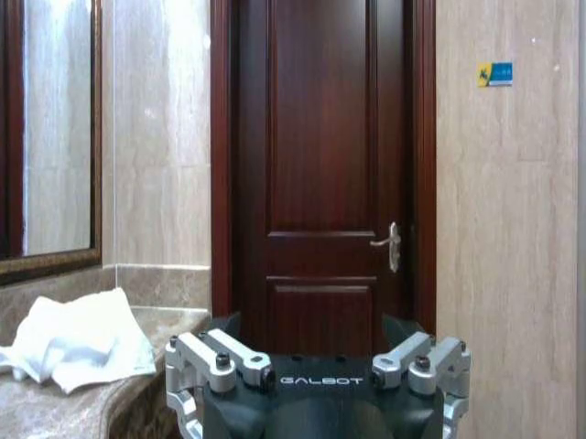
> Could you tell me how far apart the surface at column 235, row 144 and the towel at pixel column 78, row 343 really are?
A: 41.4cm
B: 23.8cm
C: 72.1cm
D: 125.6cm
C
> Is distance camera to the towel at pixel column 78, row 343 smaller than 33cm?
A: No
B: Yes
A
> distance from camera to the surface at column 199, row 137?
A: 25.7cm
B: 53.8cm
C: 112.8cm
D: 12.3cm
C
